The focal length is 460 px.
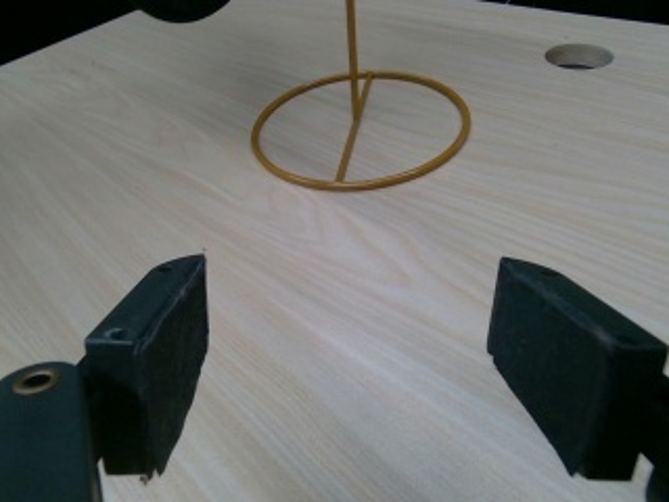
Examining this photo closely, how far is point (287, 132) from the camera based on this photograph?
34.1 centimetres

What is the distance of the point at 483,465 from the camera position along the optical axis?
0.560 ft

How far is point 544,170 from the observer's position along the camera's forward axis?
0.282 m

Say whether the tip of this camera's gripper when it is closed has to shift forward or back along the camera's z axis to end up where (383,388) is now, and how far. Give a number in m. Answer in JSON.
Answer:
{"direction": "forward", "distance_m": 0.082}

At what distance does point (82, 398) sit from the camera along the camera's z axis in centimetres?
5.9

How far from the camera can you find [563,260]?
0.767ft

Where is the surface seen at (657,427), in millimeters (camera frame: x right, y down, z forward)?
(47, 26, 69)

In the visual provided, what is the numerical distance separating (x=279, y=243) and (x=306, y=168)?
0.233ft

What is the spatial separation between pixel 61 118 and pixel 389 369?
15.21 inches

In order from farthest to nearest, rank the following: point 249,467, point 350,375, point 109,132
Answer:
point 109,132 → point 350,375 → point 249,467

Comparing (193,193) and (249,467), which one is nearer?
(249,467)

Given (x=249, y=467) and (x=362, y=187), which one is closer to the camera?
(x=249, y=467)

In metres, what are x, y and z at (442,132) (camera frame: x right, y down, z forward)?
(0.074, -0.082, 0.321)

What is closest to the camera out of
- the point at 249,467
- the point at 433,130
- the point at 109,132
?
the point at 249,467

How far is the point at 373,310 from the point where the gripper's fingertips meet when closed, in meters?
0.114

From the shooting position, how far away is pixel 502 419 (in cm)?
18.2

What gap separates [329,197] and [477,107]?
13.9 centimetres

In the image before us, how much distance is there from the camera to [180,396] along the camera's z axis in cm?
8.2

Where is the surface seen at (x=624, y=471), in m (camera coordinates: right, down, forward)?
(0.046, 0.035, 0.074)

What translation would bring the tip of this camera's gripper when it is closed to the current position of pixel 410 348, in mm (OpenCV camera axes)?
(33, 35, 94)

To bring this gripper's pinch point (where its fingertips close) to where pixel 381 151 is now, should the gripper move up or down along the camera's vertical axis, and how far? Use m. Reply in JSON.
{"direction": "up", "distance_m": 0.076}

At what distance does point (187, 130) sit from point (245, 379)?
0.236 meters

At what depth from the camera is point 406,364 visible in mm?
202

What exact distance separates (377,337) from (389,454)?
5.3 centimetres

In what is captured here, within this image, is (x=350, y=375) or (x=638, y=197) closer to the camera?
(x=350, y=375)

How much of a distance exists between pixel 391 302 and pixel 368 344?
26 mm

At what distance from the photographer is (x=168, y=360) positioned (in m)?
0.076
